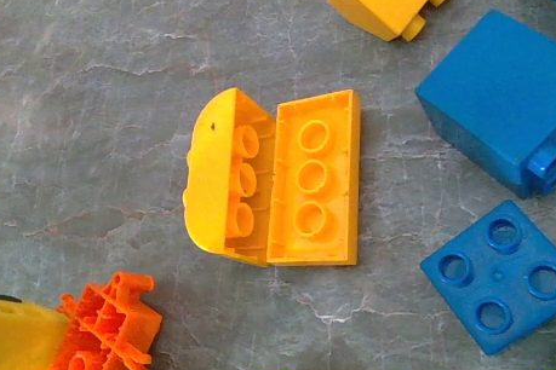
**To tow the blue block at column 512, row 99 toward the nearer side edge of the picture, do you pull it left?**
No

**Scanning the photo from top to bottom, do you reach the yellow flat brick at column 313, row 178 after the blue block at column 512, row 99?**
Yes

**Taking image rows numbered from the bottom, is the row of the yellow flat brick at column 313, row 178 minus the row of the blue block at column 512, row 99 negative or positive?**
Negative

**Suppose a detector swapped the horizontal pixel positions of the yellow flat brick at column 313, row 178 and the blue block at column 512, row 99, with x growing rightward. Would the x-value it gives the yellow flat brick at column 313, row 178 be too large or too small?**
Too large

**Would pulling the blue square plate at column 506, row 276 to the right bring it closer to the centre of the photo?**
No

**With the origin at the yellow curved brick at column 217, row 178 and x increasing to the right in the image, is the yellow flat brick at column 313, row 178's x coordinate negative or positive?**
Positive

